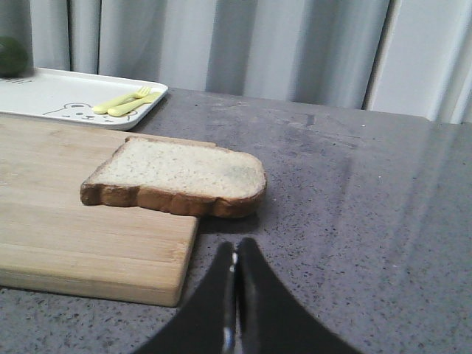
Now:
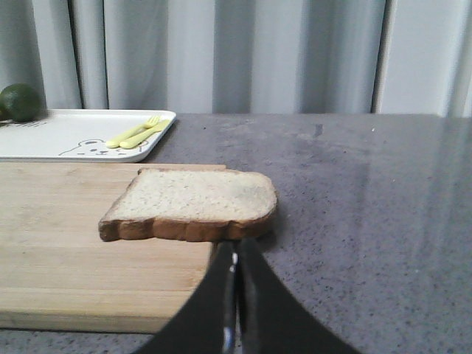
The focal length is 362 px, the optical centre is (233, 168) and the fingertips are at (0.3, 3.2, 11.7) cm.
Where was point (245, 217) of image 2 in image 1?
[233, 195]
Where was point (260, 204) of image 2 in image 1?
[249, 185]
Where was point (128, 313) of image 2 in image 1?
[105, 279]
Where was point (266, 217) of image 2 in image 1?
[253, 197]
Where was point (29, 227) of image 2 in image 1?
[5, 182]
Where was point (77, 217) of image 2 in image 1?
[57, 178]
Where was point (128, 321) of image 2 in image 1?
[103, 286]
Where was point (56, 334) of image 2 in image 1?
[24, 293]
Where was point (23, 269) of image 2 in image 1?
out of view
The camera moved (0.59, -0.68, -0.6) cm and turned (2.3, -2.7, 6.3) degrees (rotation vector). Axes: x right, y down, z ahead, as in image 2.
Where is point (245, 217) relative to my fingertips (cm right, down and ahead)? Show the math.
Match in image 1: (233, 195)
Lens distortion: small
Corrected for the turn = (233, 195) rotated by (-2.3, 2.7, -6.3) degrees = (254, 209)
Disparity in x = 254 - 245 = 9 px, too small to triangulate
Depth ~ 28.8 cm
Right of the camera = (x - centre x) * depth / focal length = (245 - 233) * 28.8 / 362 = 1.0 cm
Down from the camera = (y - centre y) * depth / focal length = (217 - 168) * 28.8 / 362 = 3.9 cm
Offset = (right, down, depth) - fingertips = (1.0, 3.9, 28.8) - (0.3, 3.2, 11.7) = (0.7, 0.7, 17.1) cm
Between the fingers? no
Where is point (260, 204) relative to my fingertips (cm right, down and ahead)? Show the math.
Match in image 1: (249, 185)
Lens distortion: small
Corrected for the turn = (249, 185) rotated by (-2.3, 2.7, -6.3) degrees = (269, 197)
Disparity in x = 269 - 260 = 9 px, too small to triangulate
Depth ~ 30.7 cm
Right of the camera = (x - centre x) * depth / focal length = (260 - 233) * 30.7 / 362 = 2.3 cm
Down from the camera = (y - centre y) * depth / focal length = (204 - 168) * 30.7 / 362 = 3.1 cm
Offset = (right, down, depth) - fingertips = (2.3, 3.1, 30.7) - (0.3, 3.2, 11.7) = (2.0, -0.1, 19.0) cm
Between the fingers? no
